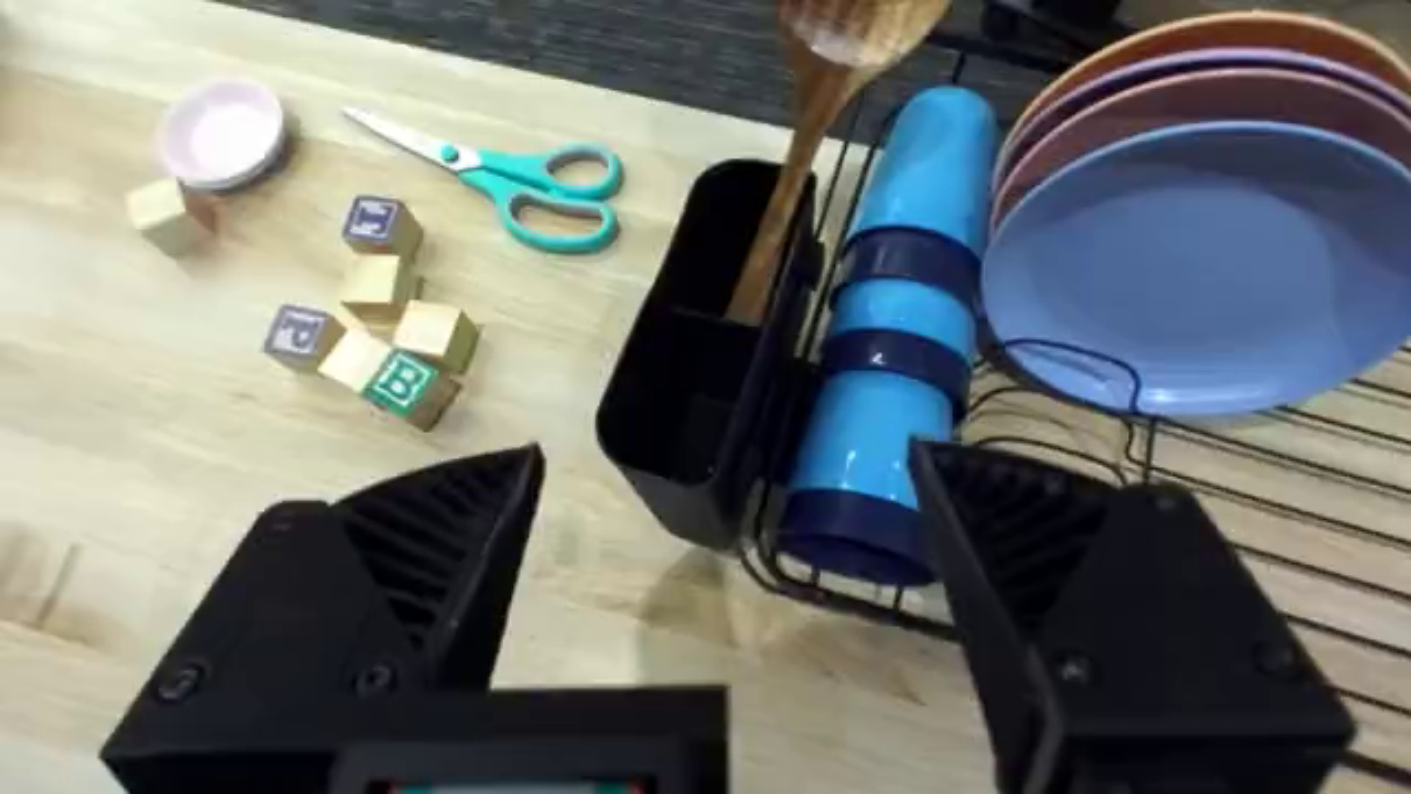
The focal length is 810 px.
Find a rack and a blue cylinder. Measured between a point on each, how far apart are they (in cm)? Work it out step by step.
Rack: at (1295, 473), depth ~ 42.9 cm
Blue cylinder: at (898, 342), depth ~ 36.3 cm
Gap in the image plane ~ 23.6 cm
Depth gap = 42.9 - 36.3 = 6.6 cm
Total distance = sqrt(gap in the image plane**2 + depth gap**2) = sqrt(23.6**2 + 6.6**2) = 24.5 cm
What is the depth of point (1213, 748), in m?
0.10
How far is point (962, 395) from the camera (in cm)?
37.4
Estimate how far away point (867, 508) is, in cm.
33.2
